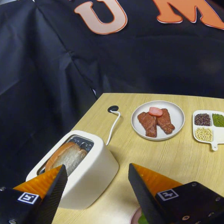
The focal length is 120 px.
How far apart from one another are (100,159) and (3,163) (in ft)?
2.736

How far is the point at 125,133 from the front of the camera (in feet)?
1.569

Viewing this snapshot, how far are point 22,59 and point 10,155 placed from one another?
0.789m

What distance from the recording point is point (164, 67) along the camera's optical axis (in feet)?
1.957

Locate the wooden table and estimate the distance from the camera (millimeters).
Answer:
(192, 164), 287 millimeters

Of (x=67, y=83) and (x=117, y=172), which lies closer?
(x=117, y=172)

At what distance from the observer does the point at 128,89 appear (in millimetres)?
908

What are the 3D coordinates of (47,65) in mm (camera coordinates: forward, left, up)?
(794, 473, 411)

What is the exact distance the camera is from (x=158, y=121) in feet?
1.477

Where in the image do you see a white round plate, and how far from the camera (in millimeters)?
(177, 119), 437 millimeters

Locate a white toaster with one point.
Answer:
[87,169]

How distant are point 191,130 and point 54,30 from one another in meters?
1.101

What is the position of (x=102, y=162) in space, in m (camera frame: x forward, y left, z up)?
(0.250, 0.017, -0.124)

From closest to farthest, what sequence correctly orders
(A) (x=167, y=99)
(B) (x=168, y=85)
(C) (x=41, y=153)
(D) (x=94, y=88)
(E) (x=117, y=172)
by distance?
(E) (x=117, y=172) → (A) (x=167, y=99) → (B) (x=168, y=85) → (C) (x=41, y=153) → (D) (x=94, y=88)

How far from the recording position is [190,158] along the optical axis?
0.999ft

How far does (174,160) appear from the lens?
1.059ft

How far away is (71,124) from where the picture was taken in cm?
107.2

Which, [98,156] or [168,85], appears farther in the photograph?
[168,85]

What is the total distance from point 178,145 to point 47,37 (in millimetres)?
1086

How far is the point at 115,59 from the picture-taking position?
2.485 feet
